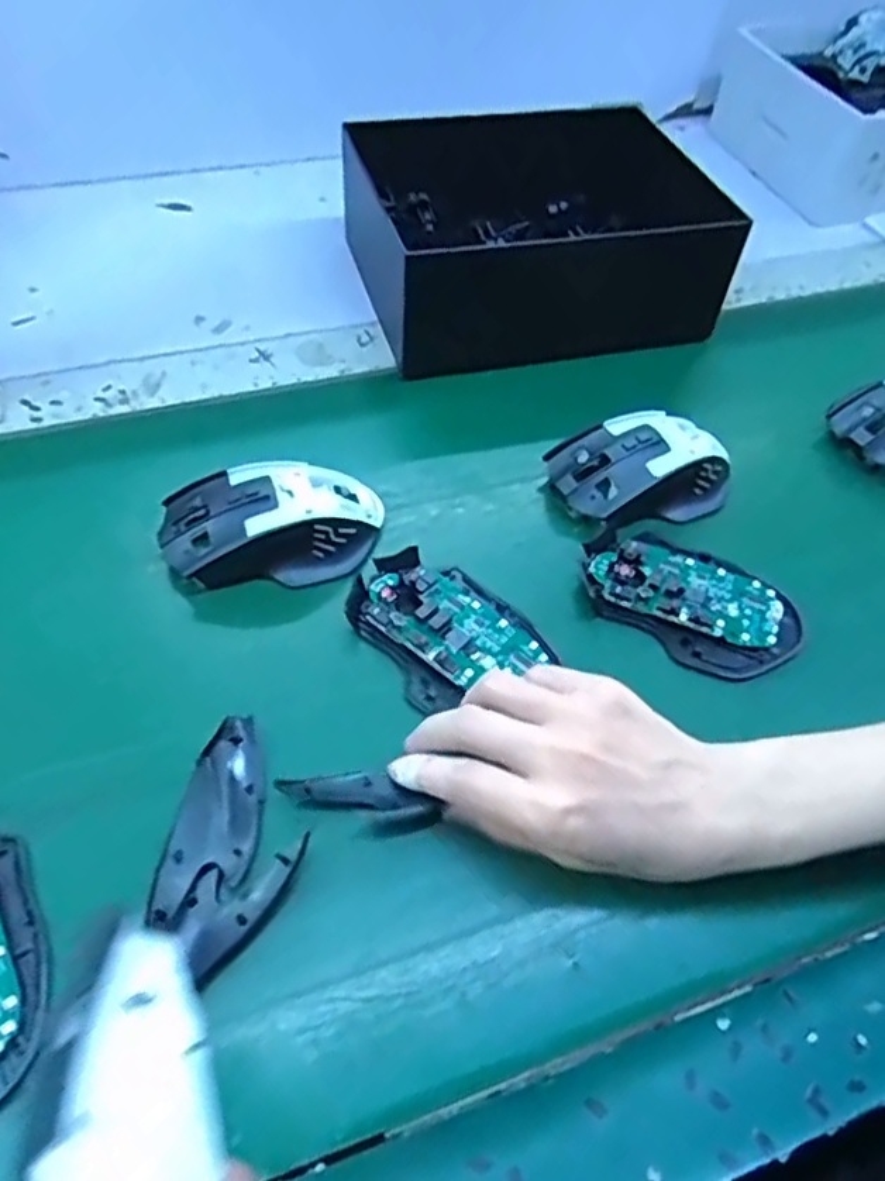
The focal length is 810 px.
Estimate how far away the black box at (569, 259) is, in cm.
57.2
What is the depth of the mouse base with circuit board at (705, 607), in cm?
42.5
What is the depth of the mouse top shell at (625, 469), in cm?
46.3
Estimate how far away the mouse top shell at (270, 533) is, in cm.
42.5
